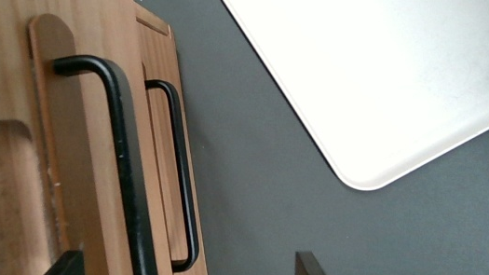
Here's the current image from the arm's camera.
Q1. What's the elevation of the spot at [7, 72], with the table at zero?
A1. 29.0 cm

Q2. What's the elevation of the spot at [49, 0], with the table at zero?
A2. 25.0 cm

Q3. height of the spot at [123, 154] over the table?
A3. 26.0 cm

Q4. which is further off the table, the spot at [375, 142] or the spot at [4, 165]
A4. the spot at [4, 165]

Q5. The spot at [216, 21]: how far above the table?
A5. 0.0 cm

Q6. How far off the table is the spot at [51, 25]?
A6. 25.5 cm

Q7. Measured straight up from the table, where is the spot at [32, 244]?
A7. 29.1 cm

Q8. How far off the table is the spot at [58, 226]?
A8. 28.2 cm

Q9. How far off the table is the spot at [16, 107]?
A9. 28.9 cm

